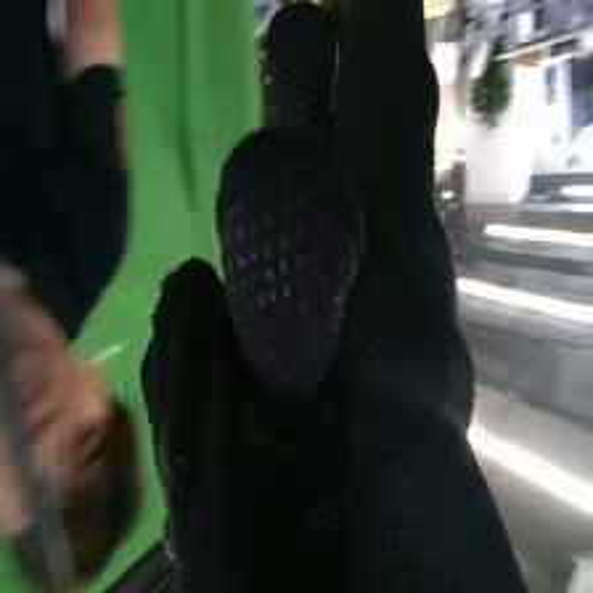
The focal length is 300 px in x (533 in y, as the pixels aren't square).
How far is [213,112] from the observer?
912 millimetres

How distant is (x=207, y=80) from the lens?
2.915 feet

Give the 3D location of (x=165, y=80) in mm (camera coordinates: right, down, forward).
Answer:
(-370, -333, 823)

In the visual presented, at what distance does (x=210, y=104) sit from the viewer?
90.3cm

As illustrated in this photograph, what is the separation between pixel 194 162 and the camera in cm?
91.0

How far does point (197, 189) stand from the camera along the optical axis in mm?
927

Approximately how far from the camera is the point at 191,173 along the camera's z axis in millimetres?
910

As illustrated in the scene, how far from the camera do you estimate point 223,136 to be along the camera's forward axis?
0.941m

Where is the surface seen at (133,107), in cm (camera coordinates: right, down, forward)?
(-43.5, -27.7, 77.9)

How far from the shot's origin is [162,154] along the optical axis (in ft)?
2.783

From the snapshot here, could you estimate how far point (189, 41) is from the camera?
842 millimetres

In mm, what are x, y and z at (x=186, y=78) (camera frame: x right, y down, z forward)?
(-325, -351, 858)
